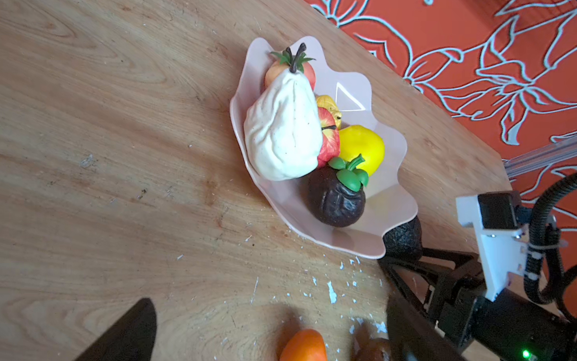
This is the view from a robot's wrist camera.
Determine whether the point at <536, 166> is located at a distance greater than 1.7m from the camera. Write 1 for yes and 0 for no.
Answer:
0
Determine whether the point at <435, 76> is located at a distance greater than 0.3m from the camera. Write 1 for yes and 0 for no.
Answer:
1
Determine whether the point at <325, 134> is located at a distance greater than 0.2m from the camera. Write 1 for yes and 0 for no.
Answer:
1
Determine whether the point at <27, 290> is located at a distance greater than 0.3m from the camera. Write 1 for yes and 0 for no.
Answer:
0
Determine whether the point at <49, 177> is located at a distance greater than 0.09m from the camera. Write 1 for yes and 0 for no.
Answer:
1
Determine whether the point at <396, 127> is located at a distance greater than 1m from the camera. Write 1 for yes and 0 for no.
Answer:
0
